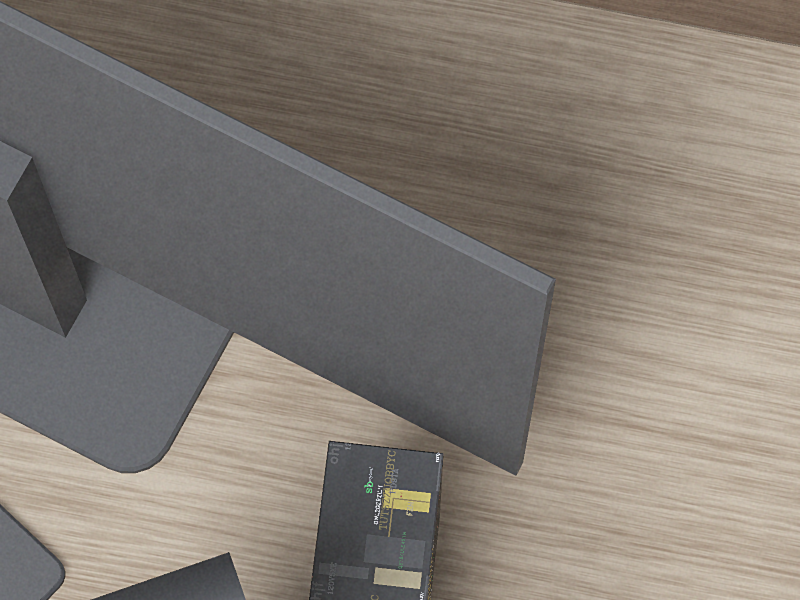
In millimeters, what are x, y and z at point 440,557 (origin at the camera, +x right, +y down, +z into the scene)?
(23, 145, 1740)

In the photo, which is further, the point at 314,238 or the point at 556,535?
the point at 556,535

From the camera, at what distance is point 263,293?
153.7cm

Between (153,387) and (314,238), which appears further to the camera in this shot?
(153,387)

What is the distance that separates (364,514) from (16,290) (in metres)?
0.26

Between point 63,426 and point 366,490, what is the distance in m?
0.25

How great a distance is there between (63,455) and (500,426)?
320mm

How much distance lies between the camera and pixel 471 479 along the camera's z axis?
1.75 m

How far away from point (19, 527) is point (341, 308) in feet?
1.10

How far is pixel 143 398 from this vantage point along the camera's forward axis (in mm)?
1753

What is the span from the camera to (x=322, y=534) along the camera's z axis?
156.8 cm

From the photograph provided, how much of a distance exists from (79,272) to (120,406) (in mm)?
83

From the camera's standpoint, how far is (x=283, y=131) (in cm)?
180.5

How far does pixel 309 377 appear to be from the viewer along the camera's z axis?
176.7 centimetres

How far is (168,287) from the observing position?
1635mm

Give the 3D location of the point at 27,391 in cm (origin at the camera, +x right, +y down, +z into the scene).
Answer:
(-21.2, 5.2, 175.5)

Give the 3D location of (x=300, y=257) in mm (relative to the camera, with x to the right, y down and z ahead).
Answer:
(-46, -20, 1431)

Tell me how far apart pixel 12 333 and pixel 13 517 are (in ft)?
0.35

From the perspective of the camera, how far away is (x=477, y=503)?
1748 mm

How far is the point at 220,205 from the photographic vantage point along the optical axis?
1.42 meters
